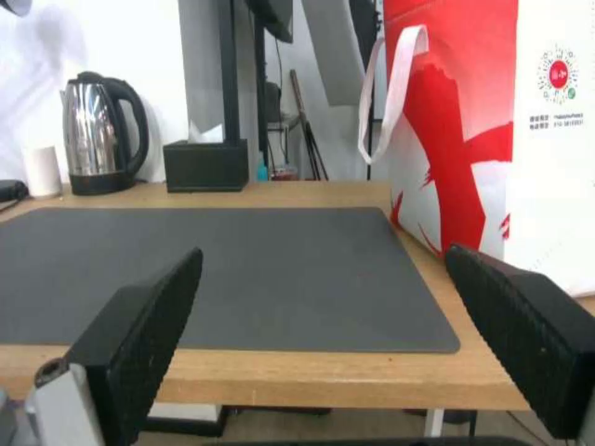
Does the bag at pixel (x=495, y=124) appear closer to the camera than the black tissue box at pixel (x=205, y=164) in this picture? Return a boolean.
true
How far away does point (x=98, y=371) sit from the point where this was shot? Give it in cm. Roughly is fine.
About 7 cm from the camera.
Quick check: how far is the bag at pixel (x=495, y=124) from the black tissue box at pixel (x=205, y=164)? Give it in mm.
It comes to 657 mm.
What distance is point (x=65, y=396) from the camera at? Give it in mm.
Looks like 61 mm.
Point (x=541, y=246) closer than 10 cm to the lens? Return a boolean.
false
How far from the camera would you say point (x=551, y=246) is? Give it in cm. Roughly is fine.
Point (x=551, y=246) sits about 33 cm away.
